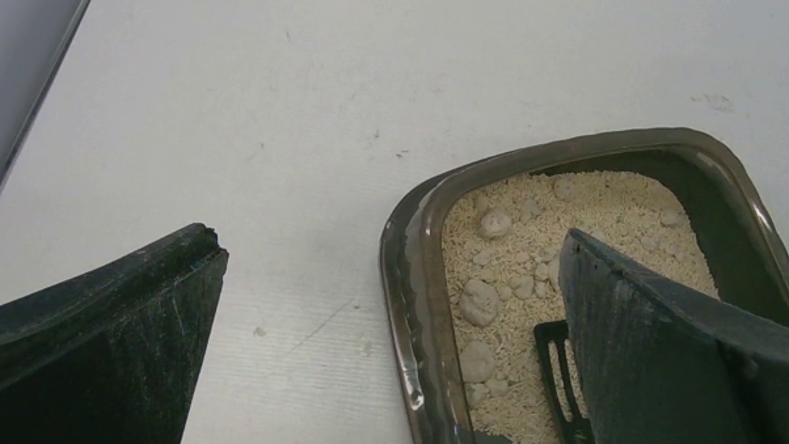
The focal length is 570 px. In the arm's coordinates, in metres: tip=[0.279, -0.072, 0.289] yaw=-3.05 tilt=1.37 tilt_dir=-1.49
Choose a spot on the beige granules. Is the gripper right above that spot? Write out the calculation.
Beige granules: pixel (534, 231)
Spot straight below the gripper: (376, 380)
Offset right in the picture ≈ 0.112 m
Offset up in the picture ≈ 0.101 m
Picture right, in the arm's axes = (cos(yaw), sin(yaw)) = (cos(-3.05), sin(-3.05)) = (-0.996, -0.091)
Picture up, in the arm's axes = (-sin(yaw), cos(yaw)) = (0.091, -0.996)
Move = offset right · picture right + offset up · picture up = 0.112 · (-0.996, -0.091) + 0.101 · (0.091, -0.996) = (-0.102, -0.111) m
New position = tip + move = (0.279, -0.072) + (-0.102, -0.111) = (0.177, -0.183) m
Distance to move = √((-0.102)² + (-0.111)²) = 0.151 m
Lined up (within 0.02 m)? 0.151 ≥ 0.02, so no
